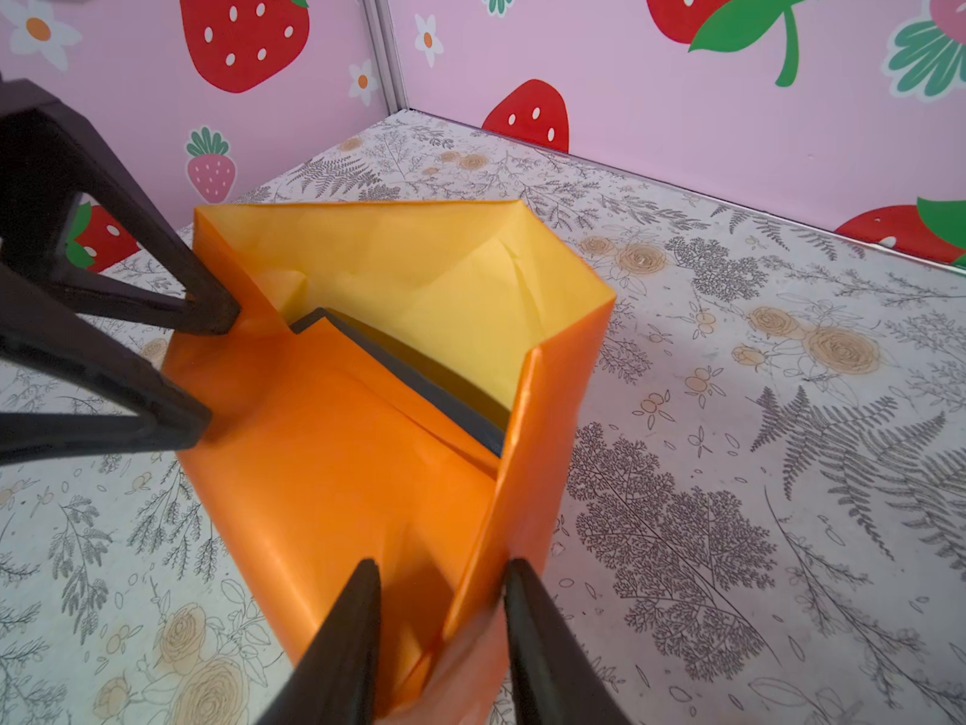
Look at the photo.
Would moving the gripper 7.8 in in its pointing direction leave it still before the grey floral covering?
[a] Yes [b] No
b

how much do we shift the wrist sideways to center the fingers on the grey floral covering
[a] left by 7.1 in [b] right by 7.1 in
b

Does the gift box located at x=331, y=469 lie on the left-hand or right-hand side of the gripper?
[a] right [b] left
b

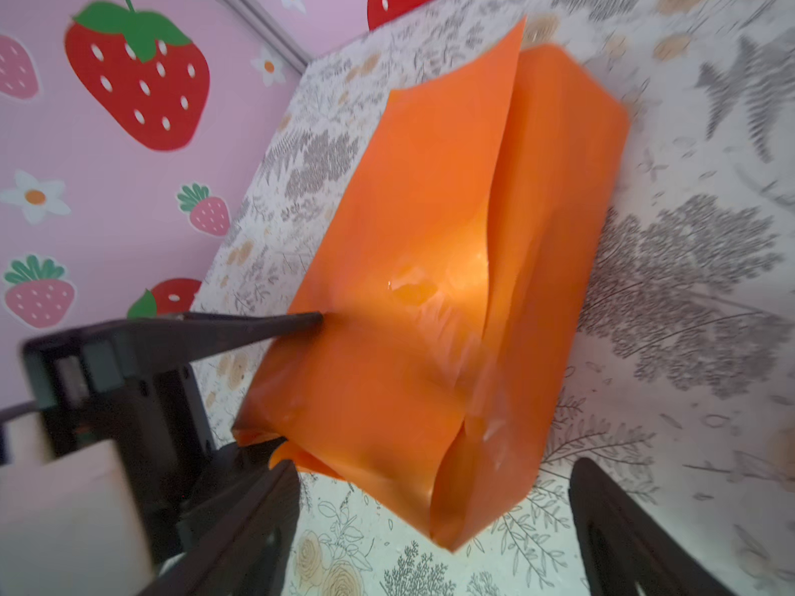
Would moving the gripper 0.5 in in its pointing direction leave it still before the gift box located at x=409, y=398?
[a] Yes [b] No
a

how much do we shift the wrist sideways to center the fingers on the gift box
left by 0.4 in

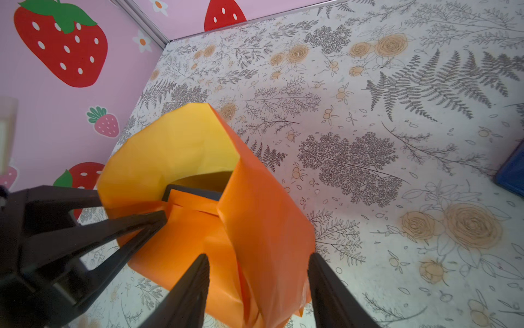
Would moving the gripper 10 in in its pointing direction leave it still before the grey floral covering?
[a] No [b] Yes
a

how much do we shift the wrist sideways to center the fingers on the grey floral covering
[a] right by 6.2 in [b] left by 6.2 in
a

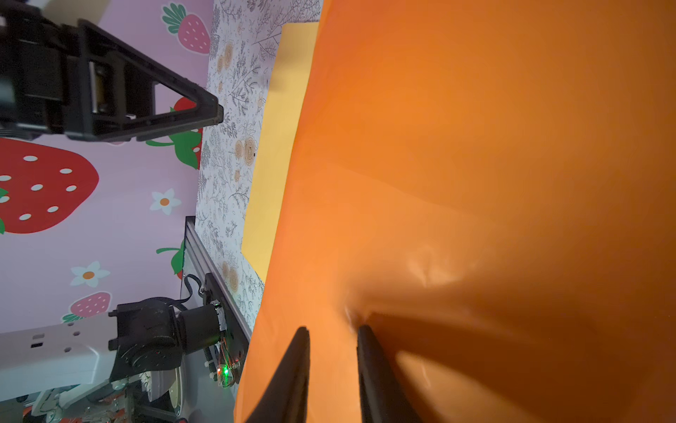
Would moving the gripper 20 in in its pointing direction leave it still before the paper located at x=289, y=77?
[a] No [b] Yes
a

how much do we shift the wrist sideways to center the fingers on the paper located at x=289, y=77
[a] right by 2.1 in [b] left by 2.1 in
b

